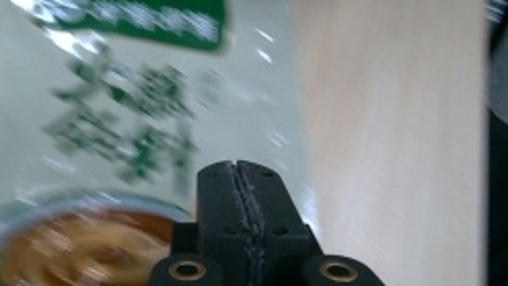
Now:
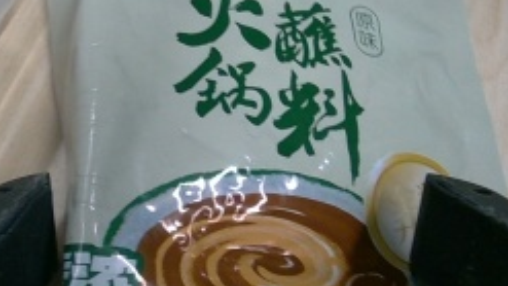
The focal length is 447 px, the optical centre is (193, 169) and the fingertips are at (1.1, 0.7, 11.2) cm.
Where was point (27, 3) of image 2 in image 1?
out of view
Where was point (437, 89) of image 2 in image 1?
[260, 131]
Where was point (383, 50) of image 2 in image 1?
[220, 102]
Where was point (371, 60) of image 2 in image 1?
[208, 110]
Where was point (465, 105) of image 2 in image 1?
[284, 143]
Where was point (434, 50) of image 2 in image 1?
[265, 102]
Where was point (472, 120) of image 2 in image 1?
[288, 154]
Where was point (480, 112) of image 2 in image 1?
[297, 148]
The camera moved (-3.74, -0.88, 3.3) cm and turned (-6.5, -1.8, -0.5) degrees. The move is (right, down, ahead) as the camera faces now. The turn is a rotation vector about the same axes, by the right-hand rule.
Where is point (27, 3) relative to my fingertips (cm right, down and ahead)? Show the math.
Match in image 1: out of view, so can't triangulate
Depth by eye: about 12.5 cm
Right of the camera = (x - centre x) * depth / focal length = (27 - 193) * 12.5 / 447 = -4.6 cm
Down from the camera = (y - centre y) * depth / focal length = (3 - 169) * 12.5 / 447 = -4.6 cm
From the fingertips = (right, down, depth) - fingertips = (-4.6, -4.6, 12.5) - (1.1, 0.7, 11.2) = (-5.7, -5.3, 1.3) cm
Between the fingers? no
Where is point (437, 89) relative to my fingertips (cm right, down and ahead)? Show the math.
Match in image 1: (260, 131)
Lens distortion: small
Corrected for the turn = (260, 131) rotated by (6.5, 1.8, 0.5) degrees = (276, 80)
Disparity in x = 276 - 437 = -161 px
Pixels from centre = 276 - 193 = 83 px
Depth = (focal length * move right - pixels from centre * move ahead) / disparity = (447 * (-3.74) - 83 * 3.3) / (-161) = (-1671.78 - 273.9) / (-161) = -1945.68 / (-161) = 12.1 cm
Right of the camera = (x - centre x) * depth / focal length = (437 - 193) * 12.1 / 447 = 6.6 cm
Down from the camera = (y - centre y) * depth / focal length = (89 - 169) * 12.1 / 447 = -2.2 cm
From the fingertips = (right, down, depth) - fingertips = (6.6, -2.2, 12.1) - (1.1, 0.7, 11.2) = (5.5, -2.9, 0.9) cm
Between the fingers? no
